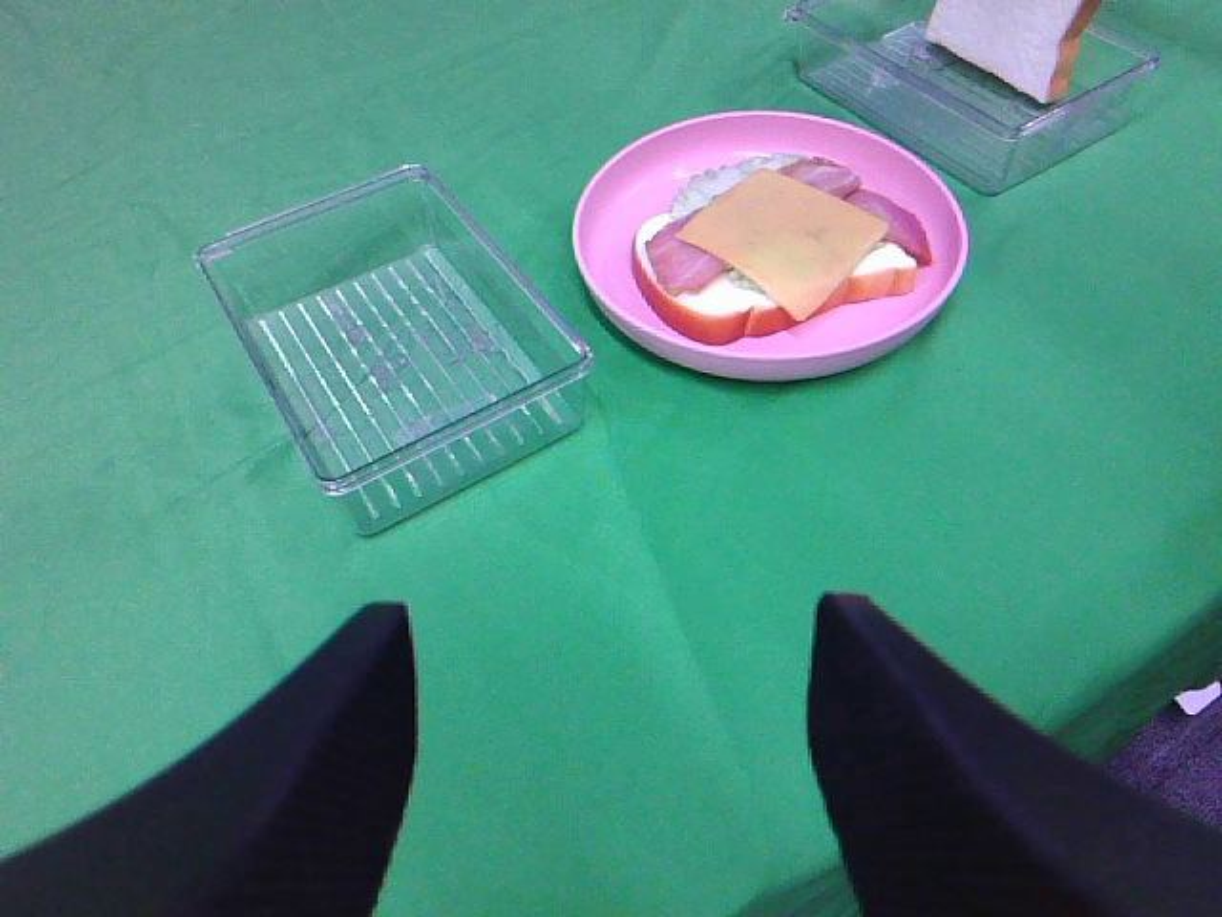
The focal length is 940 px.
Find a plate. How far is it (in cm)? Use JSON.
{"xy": [638, 182], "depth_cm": 56.5}
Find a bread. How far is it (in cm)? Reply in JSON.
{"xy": [1020, 39], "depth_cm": 61.6}
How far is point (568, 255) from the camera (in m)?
0.553
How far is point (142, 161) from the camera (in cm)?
63.8
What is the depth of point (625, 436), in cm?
46.2
